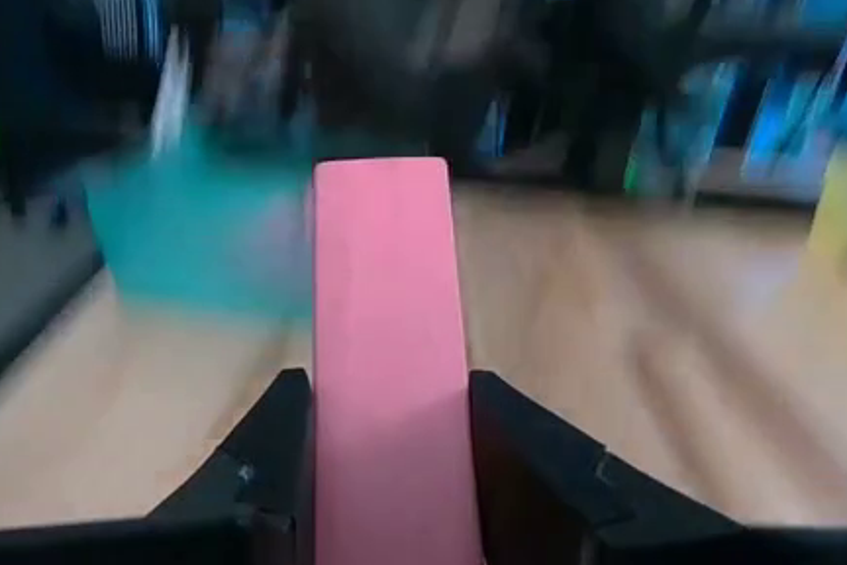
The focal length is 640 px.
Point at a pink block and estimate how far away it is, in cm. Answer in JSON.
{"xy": [397, 507], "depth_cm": 8.8}
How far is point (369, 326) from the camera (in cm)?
10.0
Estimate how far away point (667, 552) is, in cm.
5.0
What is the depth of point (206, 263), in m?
0.350
